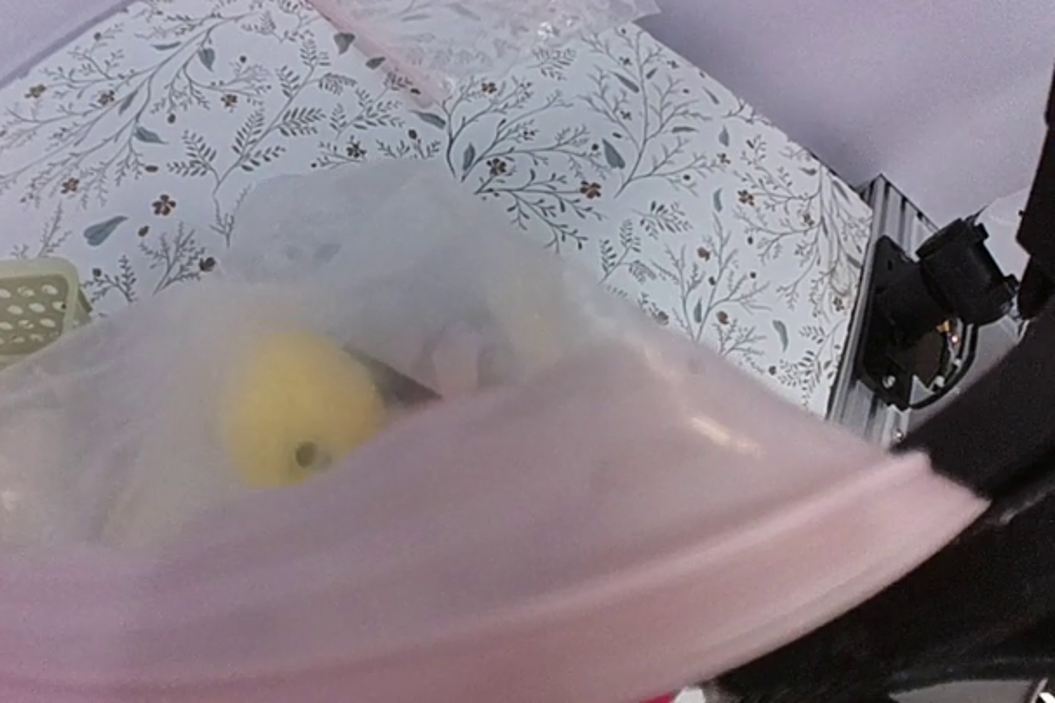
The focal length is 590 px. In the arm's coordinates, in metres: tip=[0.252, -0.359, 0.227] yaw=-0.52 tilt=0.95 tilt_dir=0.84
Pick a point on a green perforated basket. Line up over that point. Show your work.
Green perforated basket: at (9, 307)
Where the gripper would land: (386, 612)
Error right in the image ≈ -0.223 m
Error up in the image ≈ 0.122 m
Image right, in the arm's axes = (cos(yaw), sin(yaw)) = (cos(-0.52), sin(-0.52)) = (0.868, -0.497)
Image up, in the arm's axes = (-sin(yaw), cos(yaw)) = (0.497, 0.868)
Move = error right × image right + error up × image up = -0.223 × (0.868, -0.497) + 0.122 × (0.497, 0.868) = (-0.133, 0.217) m
New position = tip + move = (0.252, -0.359) + (-0.133, 0.217) = (0.119, -0.142) m
Length of the move = √((-0.133)² + 0.217²) = 0.255 m
Already lined up (within 0.02 m)? 0.255 ≥ 0.02, so no
